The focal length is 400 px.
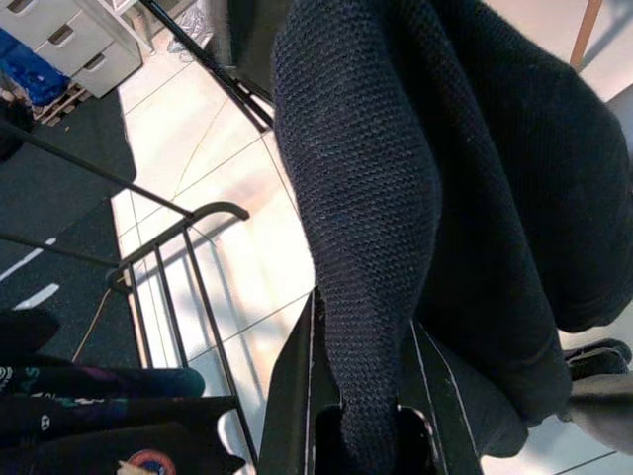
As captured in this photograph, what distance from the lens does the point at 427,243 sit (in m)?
0.062

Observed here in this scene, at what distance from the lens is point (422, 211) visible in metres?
0.061

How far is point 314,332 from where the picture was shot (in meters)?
0.074

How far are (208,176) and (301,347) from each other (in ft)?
3.678

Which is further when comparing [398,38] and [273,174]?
[273,174]

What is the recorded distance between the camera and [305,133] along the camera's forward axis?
0.065 meters

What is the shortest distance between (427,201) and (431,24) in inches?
1.30

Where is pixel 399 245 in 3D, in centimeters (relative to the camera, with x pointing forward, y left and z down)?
(6.1, -1.2, 0.1)

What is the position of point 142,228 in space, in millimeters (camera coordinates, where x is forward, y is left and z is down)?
(1137, 504, -26)

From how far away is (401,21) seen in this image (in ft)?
0.229

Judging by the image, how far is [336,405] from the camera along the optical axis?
0.201 feet

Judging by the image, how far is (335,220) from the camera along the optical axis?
6.4cm

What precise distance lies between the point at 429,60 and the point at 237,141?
3.670 feet

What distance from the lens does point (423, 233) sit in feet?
0.201

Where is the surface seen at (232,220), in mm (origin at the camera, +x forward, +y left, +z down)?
(1062, 229, -45)

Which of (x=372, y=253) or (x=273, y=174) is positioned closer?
(x=372, y=253)

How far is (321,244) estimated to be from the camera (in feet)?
0.216

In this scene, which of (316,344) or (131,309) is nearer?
(316,344)

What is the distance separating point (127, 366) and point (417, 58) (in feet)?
3.679

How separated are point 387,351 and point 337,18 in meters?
0.052

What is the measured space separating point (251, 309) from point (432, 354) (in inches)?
36.38
